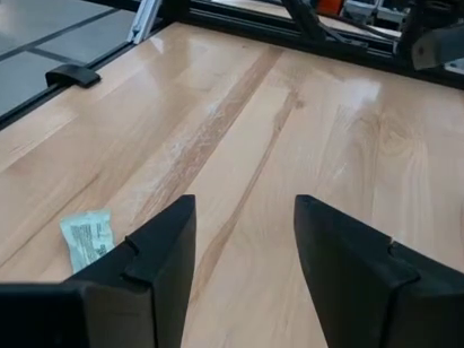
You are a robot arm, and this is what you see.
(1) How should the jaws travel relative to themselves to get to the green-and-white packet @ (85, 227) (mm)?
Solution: left 93, down 81, forward 114
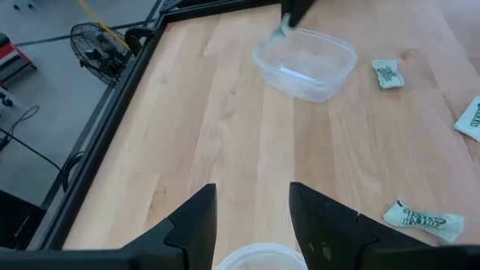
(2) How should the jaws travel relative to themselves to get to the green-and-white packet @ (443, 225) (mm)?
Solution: right 188, down 93, forward 100
